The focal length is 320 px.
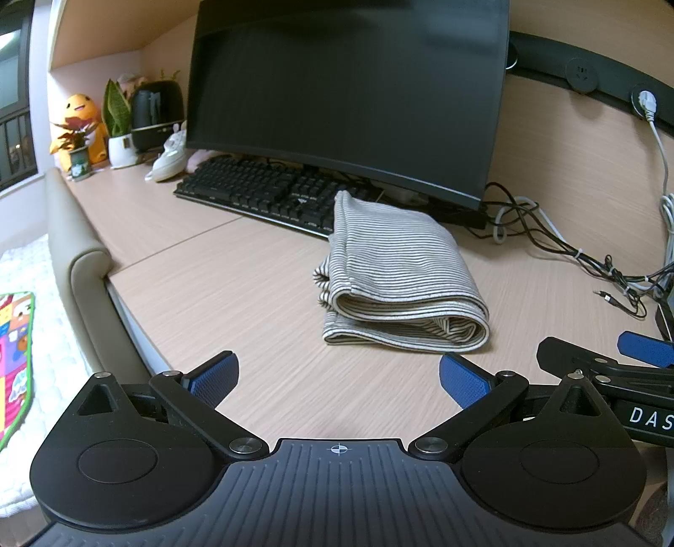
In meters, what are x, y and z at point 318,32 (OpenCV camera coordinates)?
(-0.033, -0.388, 0.383)

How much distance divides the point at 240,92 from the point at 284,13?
0.185 m

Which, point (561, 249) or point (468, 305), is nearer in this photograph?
point (468, 305)

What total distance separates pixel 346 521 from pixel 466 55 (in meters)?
0.426

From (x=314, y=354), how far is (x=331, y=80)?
1.287ft

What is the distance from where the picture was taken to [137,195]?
62.1cm

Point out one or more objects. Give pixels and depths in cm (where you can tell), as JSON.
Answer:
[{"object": "wooden desk", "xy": [235, 285], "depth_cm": 35.3}, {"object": "grey-and-white striped garment", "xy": [396, 274], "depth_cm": 27.9}, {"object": "yellow toy", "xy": [81, 107]}, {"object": "black monitor", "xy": [345, 97], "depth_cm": 40.8}]

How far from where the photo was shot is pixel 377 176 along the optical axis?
0.432 m

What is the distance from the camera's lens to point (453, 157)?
35.4cm

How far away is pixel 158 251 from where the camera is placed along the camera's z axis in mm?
406

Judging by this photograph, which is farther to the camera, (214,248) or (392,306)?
(214,248)

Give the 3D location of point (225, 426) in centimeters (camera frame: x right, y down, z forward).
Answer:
(-2.8, 3.6, 6.7)

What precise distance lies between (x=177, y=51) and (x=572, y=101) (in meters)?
1.345

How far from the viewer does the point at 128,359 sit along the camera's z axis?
397mm

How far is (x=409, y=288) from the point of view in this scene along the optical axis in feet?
0.865

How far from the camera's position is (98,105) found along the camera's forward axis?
99.1cm

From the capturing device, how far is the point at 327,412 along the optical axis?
0.226m

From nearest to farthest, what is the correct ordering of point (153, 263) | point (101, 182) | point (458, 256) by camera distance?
point (458, 256) < point (153, 263) < point (101, 182)
